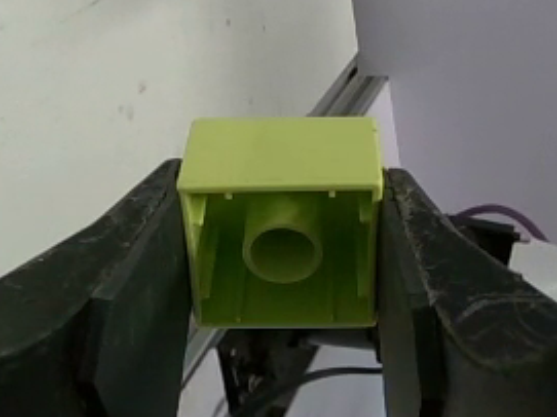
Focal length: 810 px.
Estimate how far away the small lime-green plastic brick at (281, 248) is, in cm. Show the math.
Physical span ≈ 3.5 cm
Endpoints: (281, 120), (281, 327)
Span in the image = 327 - 120 = 207 px
Depth = focal length * physical span / span in the image = 810 * 3.5 / 207 = 13.7 cm
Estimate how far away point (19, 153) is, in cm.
31.0
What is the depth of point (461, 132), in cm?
78.3
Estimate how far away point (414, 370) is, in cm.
8.6
